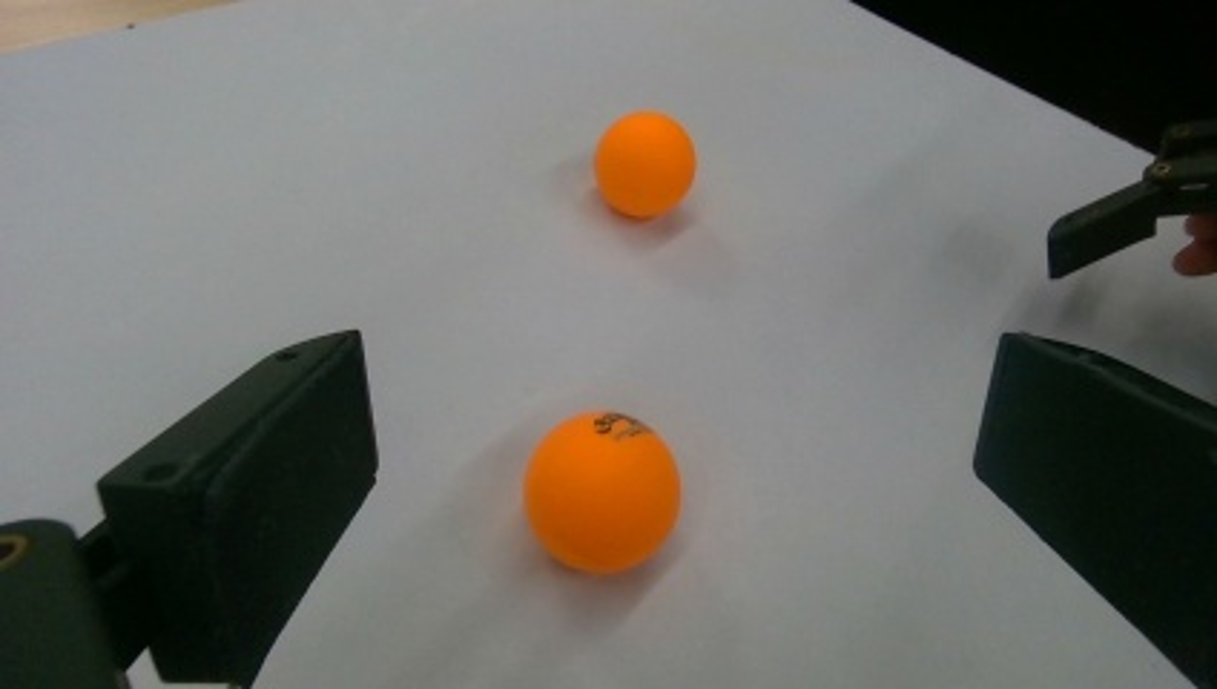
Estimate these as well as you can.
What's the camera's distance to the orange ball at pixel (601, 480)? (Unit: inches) It's about 6 in away.
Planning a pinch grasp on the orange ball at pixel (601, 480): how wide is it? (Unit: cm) It's about 4 cm across.
